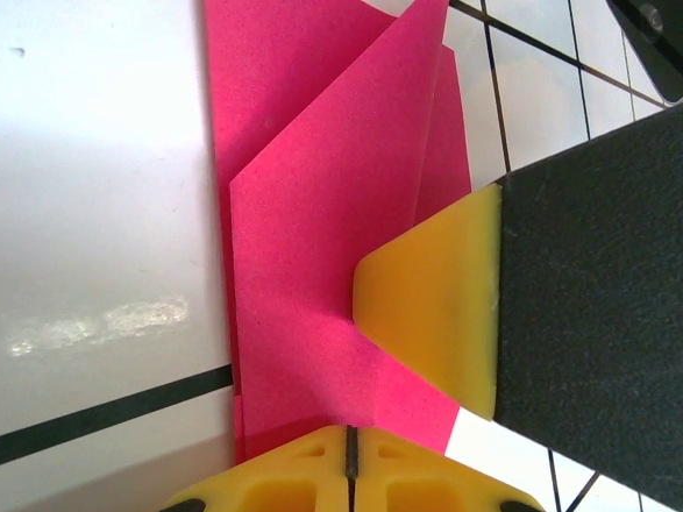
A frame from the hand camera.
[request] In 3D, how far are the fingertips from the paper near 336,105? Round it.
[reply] 8 centimetres.
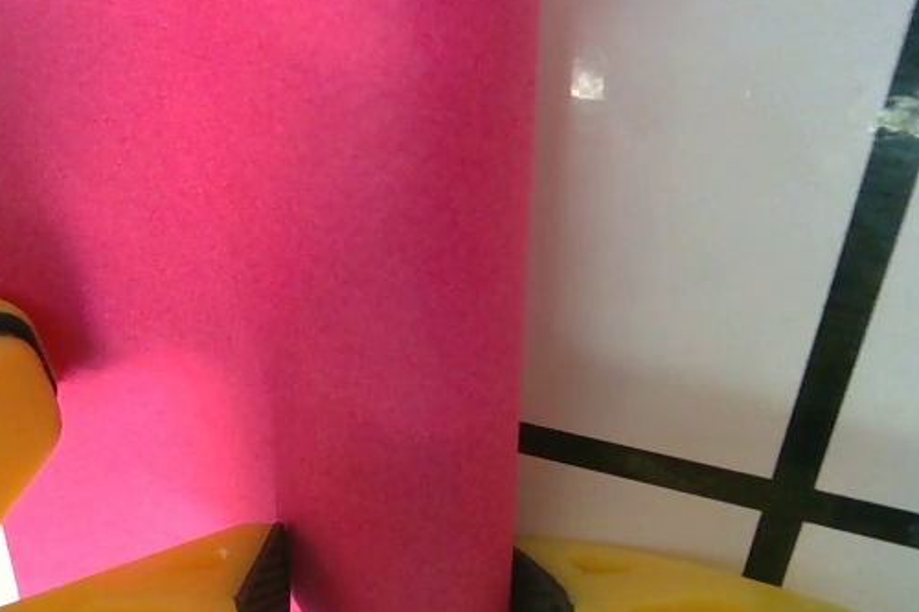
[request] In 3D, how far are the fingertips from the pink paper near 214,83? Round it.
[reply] 6 centimetres.
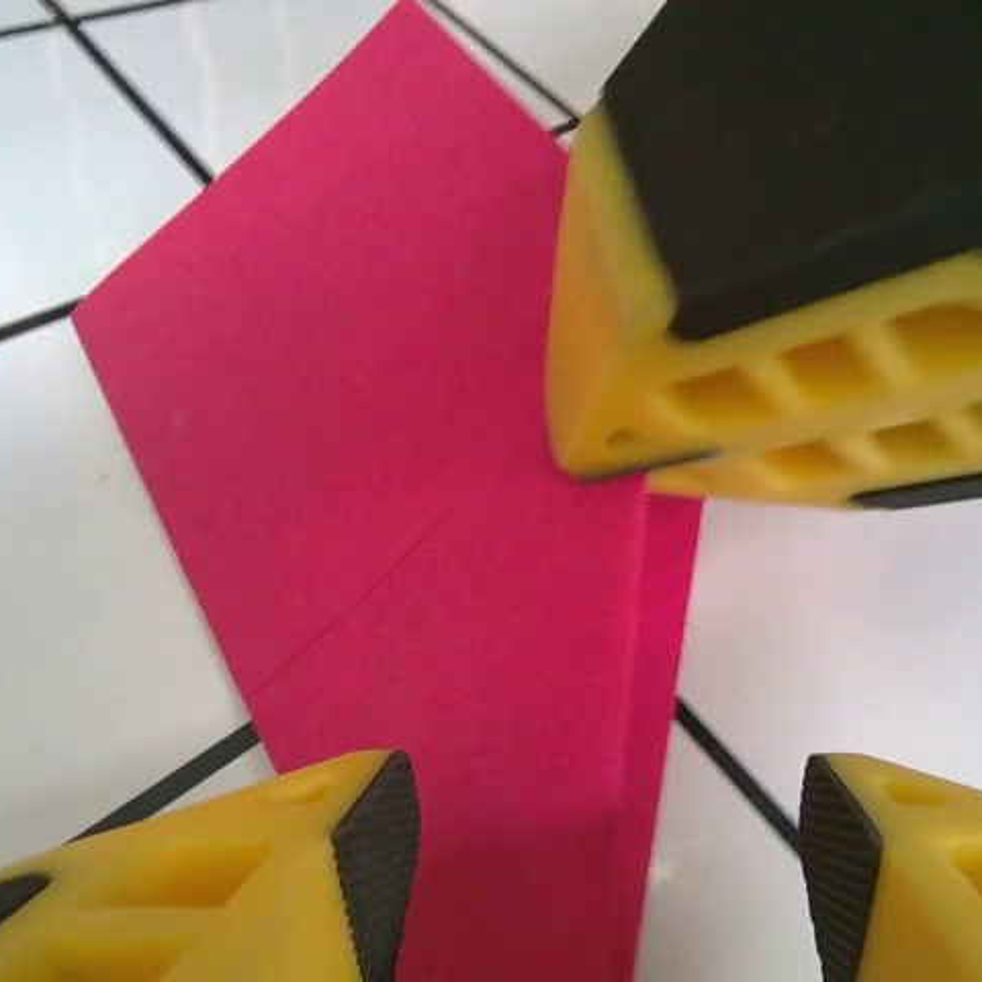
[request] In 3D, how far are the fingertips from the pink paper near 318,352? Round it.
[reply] 9 centimetres.
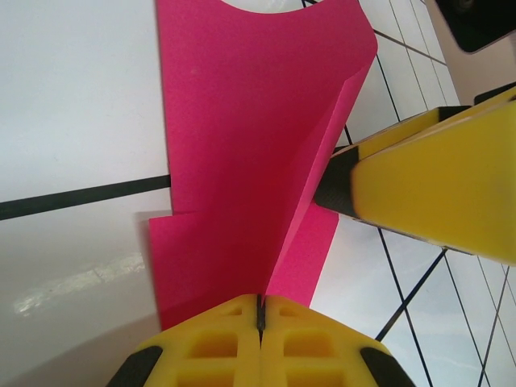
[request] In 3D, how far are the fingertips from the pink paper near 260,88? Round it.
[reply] 9 centimetres.
